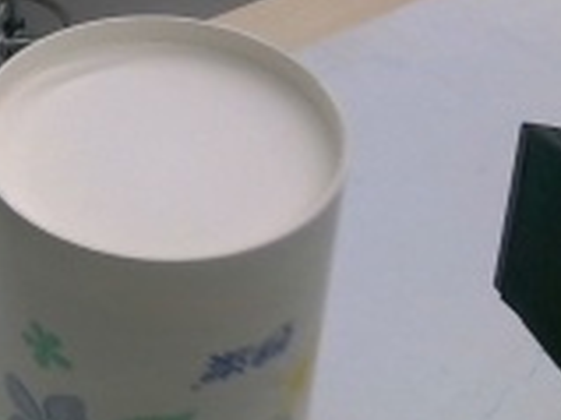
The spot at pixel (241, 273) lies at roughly 0.09 meters from the camera.
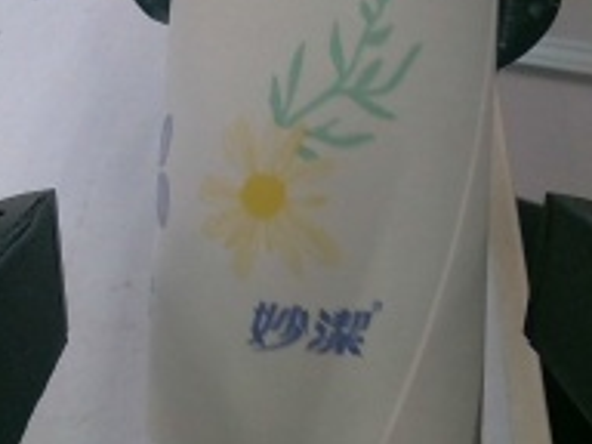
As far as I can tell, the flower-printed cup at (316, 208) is 0.08 meters from the camera.
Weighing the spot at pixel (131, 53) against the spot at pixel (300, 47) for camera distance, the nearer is the spot at pixel (300, 47).
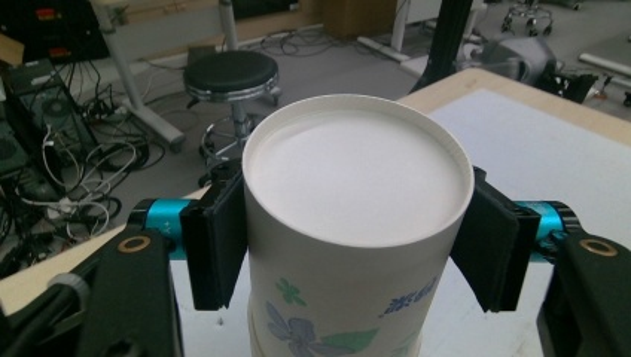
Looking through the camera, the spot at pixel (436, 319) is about 0.25 meters away.
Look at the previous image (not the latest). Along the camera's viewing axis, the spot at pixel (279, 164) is 0.08 meters out.
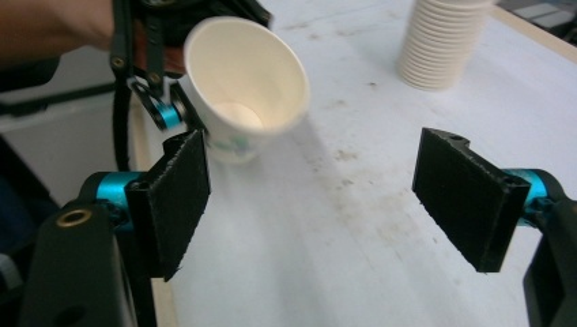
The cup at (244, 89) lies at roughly 0.22 meters from the camera.
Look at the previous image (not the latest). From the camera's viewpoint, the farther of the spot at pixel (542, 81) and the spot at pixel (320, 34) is the spot at pixel (320, 34).
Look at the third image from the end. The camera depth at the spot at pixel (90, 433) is 0.19 meters.
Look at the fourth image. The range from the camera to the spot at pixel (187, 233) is 0.09 meters.
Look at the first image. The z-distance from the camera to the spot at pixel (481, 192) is 0.38 meters.
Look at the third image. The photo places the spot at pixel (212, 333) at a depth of 0.24 meters.
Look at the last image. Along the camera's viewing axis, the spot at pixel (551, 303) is 0.06 meters out.
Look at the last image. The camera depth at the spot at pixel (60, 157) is 1.11 meters.
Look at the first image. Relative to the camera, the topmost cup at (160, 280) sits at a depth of 0.09 meters.
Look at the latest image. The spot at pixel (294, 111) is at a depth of 0.20 meters.
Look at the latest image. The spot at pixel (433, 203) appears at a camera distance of 0.10 meters.
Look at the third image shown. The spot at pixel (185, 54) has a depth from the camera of 2.22 meters.
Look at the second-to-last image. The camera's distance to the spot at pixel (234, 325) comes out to 0.24 meters.
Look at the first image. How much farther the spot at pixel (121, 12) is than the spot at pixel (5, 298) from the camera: 1.43 meters.
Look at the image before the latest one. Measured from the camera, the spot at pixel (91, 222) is 1.12 meters away.
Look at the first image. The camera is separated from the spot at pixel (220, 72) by 0.12 meters.
